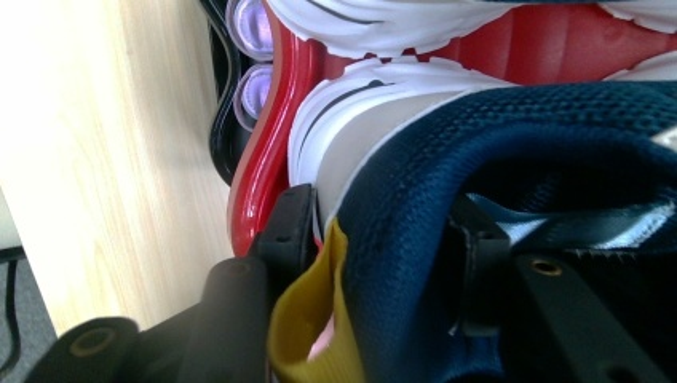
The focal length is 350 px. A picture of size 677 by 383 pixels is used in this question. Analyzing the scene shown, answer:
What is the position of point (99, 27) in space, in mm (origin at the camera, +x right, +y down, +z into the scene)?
(-250, -171, 361)

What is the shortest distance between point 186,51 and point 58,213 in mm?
236

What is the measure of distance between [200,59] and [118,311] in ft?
1.119

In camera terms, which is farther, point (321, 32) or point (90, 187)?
point (90, 187)

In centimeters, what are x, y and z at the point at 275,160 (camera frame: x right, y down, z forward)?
(-2.6, -1.3, 14.6)

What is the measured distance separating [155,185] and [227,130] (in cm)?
15.8

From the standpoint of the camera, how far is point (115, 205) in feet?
1.359

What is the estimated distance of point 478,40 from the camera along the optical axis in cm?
12.4

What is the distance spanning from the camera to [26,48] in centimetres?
34.7

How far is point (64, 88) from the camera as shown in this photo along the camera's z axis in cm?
36.6

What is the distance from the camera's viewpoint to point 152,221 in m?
0.435

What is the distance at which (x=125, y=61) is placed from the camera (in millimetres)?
377

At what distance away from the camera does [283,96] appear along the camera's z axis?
0.439ft

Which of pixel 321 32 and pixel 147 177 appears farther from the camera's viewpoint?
pixel 147 177

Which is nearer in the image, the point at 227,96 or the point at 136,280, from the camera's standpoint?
the point at 227,96

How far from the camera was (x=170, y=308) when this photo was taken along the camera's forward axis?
0.476 m

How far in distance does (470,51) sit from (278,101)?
0.235 feet
